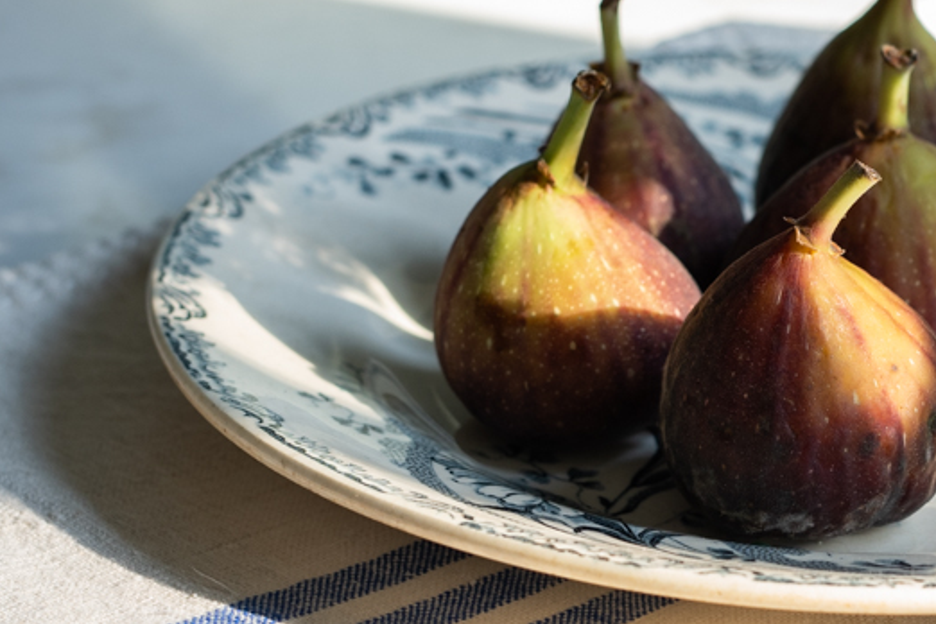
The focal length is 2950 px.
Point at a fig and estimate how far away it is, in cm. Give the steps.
Location: (558, 302)
Endpoints: (554, 450), (583, 72)
Span in the image = sqrt((583 - 554)^2 + (450 - 72)^2) = 379 px
Actual span ≈ 6.4 cm
Depth = focal length * actual span / span in the image = 2950 * 6.4 / 379 = 49.8 cm
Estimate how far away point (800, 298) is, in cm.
46.4
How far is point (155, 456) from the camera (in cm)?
51.3
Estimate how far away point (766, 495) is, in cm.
46.7
